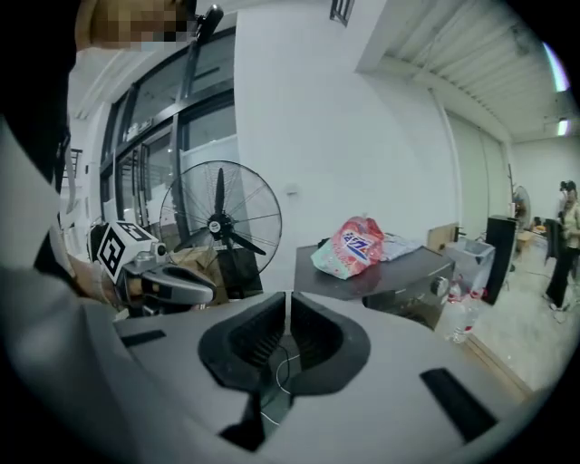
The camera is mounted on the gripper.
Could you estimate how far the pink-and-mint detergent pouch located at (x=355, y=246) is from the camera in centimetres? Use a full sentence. The pink-and-mint detergent pouch located at (x=355, y=246) is at a depth of 44.4 centimeters.
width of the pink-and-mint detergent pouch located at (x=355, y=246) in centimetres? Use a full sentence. The true width of the pink-and-mint detergent pouch located at (x=355, y=246) is 16.4 centimeters.
